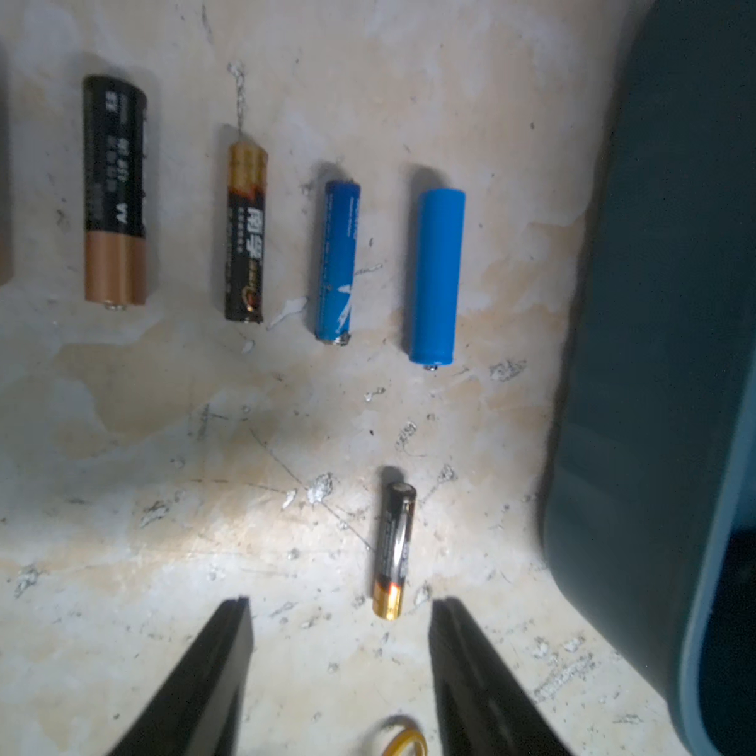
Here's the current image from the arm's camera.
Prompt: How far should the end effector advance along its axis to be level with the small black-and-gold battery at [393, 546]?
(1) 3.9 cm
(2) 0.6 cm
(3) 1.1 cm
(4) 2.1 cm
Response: (1)

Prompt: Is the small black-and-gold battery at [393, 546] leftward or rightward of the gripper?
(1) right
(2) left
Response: (1)

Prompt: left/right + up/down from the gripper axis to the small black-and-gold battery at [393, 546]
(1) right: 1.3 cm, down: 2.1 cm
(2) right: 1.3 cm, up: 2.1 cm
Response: (1)

